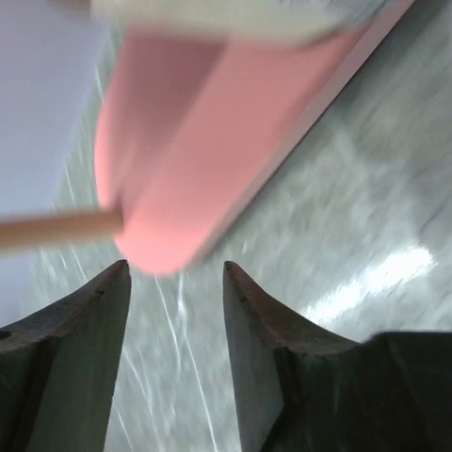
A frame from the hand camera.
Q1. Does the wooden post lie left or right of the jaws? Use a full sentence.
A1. To bring the tool in line with the wooden post, nudge it left.

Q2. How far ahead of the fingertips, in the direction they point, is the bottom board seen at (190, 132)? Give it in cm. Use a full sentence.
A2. Moving straight along its axis, the tool tip reaches the level of the bottom board after 12.8 cm.

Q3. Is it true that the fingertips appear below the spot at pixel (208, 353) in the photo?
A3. No.

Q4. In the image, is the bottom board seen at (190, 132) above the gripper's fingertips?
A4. Yes.

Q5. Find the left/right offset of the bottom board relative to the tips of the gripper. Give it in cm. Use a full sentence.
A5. Taken left-right from the claw, the bottom board is located 0.6 cm to the right.

